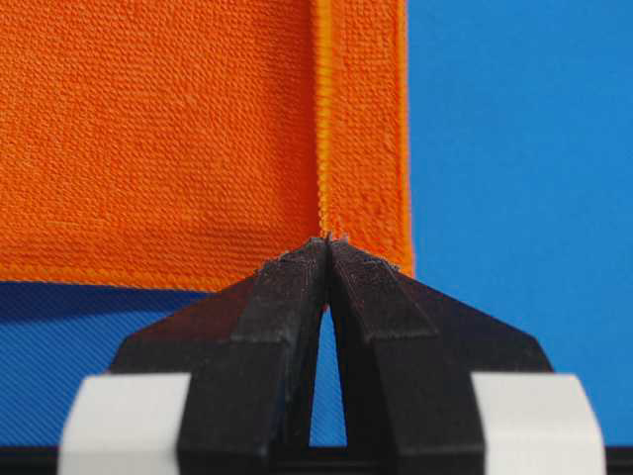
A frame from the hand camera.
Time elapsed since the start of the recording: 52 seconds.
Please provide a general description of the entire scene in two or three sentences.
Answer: An orange, textured cloth with lighter orange edging lies on a bright blue surface. A gripper with two dark fingers and white sections at their bases extends from the bottom of the view, with its fingertips close together near the lower edge of the cloth.
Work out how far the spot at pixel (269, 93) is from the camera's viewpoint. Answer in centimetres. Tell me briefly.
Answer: The spot at pixel (269, 93) sits about 18.8 centimetres away.
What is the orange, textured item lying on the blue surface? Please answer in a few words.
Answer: An orange cloth or towel
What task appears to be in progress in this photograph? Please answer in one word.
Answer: Folding
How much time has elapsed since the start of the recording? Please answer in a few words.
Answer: 52 seconds
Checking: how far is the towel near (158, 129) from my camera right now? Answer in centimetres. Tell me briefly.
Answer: About 18.2 centimetres.
